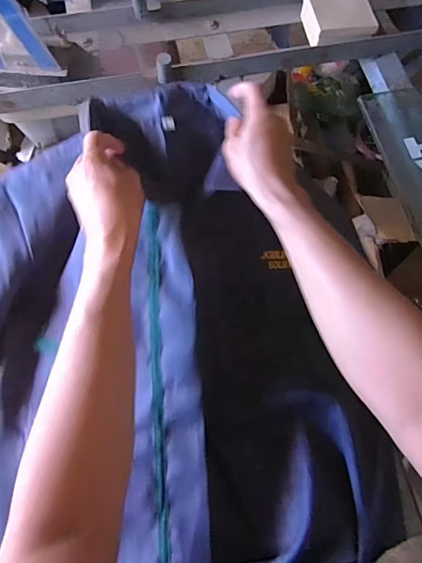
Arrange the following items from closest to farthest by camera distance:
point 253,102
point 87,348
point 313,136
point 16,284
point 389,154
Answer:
point 87,348 → point 253,102 → point 16,284 → point 389,154 → point 313,136

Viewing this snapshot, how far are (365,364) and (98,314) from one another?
0.757 feet

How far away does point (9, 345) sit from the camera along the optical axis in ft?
1.765

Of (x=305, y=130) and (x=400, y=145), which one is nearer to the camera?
(x=400, y=145)

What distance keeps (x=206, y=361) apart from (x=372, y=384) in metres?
0.225

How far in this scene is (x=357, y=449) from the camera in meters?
0.530

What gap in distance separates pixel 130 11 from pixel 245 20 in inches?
8.57

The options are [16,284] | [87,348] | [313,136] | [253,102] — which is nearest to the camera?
[87,348]

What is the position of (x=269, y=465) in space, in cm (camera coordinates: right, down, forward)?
(6.7, 20.0, 54.1)

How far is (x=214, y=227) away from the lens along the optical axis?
530 millimetres

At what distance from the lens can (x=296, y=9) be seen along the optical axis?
0.736 meters

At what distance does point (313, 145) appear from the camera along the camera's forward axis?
1475mm

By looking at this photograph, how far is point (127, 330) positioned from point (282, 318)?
0.684ft

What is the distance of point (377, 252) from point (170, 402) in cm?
68.6

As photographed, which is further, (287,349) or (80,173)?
(287,349)

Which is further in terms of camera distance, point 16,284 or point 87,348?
point 16,284

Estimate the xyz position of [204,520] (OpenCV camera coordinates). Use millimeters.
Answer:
(-6, 238, 506)

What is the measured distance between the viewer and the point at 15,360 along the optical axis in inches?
21.47

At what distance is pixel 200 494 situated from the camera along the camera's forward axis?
0.504 metres

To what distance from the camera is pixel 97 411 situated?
0.376 meters

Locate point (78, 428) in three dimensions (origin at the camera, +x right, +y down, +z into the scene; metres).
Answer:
(-0.102, 0.108, 0.368)

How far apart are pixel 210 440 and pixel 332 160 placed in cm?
116.0

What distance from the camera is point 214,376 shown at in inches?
21.86
